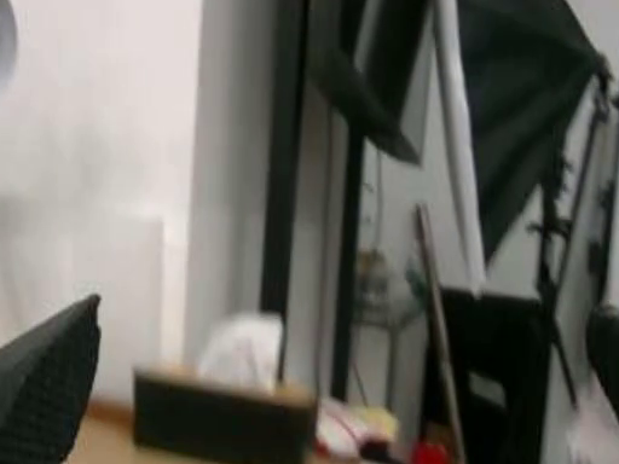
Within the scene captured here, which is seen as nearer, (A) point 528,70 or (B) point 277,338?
(B) point 277,338

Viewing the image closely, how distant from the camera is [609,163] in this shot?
2.296 meters

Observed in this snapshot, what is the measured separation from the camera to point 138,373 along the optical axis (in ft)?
2.405

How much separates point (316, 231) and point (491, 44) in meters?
0.482

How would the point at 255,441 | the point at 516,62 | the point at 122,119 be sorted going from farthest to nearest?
the point at 516,62 > the point at 122,119 > the point at 255,441

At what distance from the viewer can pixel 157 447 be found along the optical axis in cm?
72.8

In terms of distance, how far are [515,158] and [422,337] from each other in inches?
55.14

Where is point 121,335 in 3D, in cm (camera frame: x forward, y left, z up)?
(83.6, 27.4, -11.3)

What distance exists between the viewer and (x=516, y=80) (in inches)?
50.75

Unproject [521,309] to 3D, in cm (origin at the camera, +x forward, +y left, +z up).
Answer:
(253.9, -91.8, -25.6)

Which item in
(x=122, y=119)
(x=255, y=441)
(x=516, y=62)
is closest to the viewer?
(x=255, y=441)

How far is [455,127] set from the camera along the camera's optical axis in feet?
4.015

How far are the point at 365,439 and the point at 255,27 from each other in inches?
26.85

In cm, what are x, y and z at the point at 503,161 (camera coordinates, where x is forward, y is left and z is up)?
(127.3, -41.5, 11.2)

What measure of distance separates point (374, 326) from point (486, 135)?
2.392 ft

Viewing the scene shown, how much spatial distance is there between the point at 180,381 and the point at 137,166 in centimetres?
28.6

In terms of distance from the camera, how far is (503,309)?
258.9 cm

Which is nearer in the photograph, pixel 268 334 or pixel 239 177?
pixel 268 334

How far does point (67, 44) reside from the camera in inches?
36.07

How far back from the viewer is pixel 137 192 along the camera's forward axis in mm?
881

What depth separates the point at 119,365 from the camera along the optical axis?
2.747 ft

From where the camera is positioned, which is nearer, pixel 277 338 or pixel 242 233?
pixel 277 338

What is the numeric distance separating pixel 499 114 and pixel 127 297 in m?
0.843
